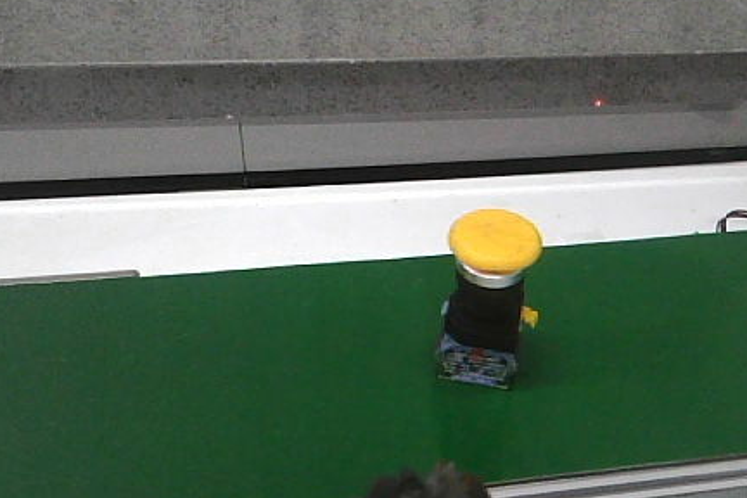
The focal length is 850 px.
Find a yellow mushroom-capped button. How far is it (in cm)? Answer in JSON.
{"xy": [493, 241], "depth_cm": 33.2}
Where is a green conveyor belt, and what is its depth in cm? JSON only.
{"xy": [113, 405], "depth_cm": 35.8}
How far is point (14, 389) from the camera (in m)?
0.362
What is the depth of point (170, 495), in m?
0.327
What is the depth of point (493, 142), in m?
0.618
